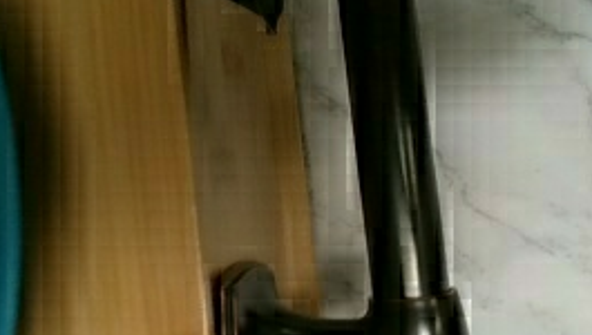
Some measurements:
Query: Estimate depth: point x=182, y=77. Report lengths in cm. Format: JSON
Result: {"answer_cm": 15.5}
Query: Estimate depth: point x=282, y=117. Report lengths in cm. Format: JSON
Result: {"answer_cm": 26.2}
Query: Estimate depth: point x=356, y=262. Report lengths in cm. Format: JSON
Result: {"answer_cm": 27.8}
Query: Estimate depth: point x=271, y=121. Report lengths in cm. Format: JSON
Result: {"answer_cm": 25.7}
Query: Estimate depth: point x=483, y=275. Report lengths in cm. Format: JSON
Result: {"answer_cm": 26.7}
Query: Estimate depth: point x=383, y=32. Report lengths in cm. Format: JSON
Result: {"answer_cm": 18.8}
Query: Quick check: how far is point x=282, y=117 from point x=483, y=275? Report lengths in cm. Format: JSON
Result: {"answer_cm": 10.0}
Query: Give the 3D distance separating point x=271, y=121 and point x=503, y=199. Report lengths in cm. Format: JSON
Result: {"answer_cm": 9.5}
